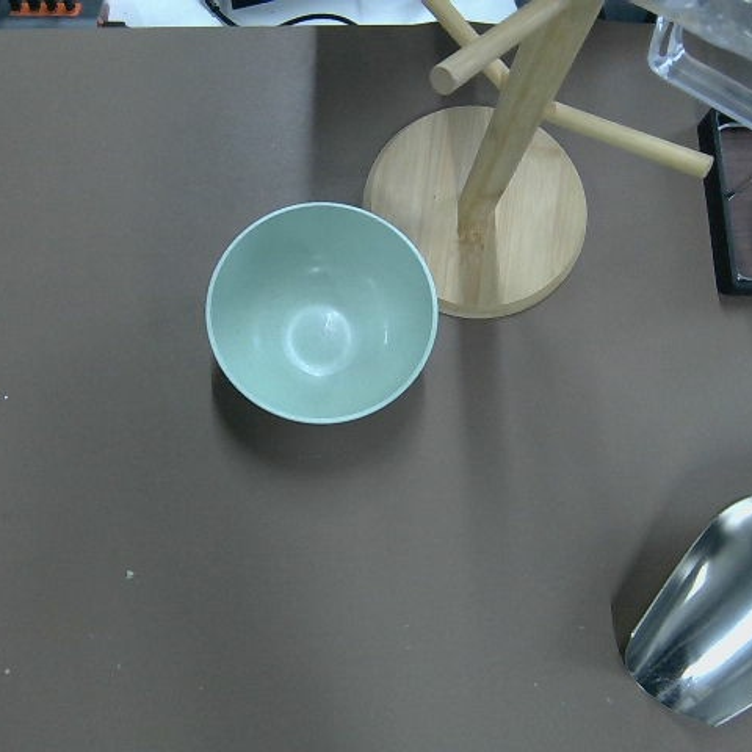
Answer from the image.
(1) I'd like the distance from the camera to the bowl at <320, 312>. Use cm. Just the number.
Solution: 46.8
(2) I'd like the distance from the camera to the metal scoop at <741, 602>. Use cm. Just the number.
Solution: 42.7
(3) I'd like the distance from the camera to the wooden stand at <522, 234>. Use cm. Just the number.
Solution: 48.2
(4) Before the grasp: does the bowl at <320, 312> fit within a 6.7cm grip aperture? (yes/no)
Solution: No.
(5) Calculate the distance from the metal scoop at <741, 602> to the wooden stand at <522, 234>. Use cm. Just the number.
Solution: 26.1
